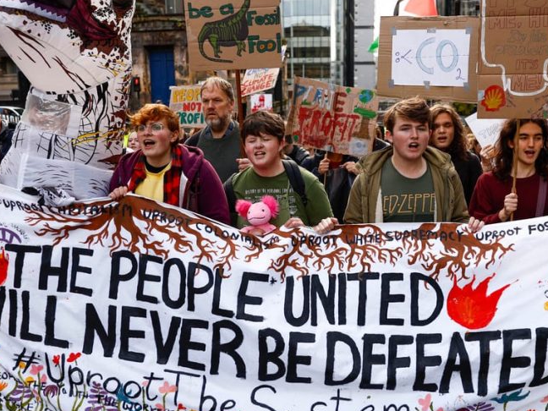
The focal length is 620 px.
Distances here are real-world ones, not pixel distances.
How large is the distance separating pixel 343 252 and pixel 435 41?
6.29ft

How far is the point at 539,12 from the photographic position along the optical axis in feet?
11.7

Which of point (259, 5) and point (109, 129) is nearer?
point (109, 129)

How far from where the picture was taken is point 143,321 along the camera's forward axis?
314cm

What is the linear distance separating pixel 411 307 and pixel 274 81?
5.55 m

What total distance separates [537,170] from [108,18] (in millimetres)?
2769

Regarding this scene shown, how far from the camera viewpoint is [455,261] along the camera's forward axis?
3059 millimetres

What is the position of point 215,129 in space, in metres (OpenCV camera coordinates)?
(-0.48, -0.61, 5.02)

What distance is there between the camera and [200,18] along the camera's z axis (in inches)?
177

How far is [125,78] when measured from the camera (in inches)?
142

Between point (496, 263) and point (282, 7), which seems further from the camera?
point (282, 7)

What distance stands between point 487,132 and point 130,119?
12.7 ft

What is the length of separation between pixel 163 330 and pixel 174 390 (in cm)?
30

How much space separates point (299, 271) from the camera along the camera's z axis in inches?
122

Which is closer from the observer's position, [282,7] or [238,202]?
[238,202]

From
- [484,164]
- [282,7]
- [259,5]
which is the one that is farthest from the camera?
[282,7]

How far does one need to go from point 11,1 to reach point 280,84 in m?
34.0

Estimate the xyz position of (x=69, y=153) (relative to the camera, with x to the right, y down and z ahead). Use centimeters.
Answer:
(-114, -29, 345)

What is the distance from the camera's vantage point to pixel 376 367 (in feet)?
9.72

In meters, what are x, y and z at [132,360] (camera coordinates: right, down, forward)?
(-0.72, 0.78, 3.12)

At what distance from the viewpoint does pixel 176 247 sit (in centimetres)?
317

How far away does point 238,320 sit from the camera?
3058 mm

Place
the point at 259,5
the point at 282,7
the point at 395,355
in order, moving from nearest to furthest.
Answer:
the point at 395,355 → the point at 259,5 → the point at 282,7
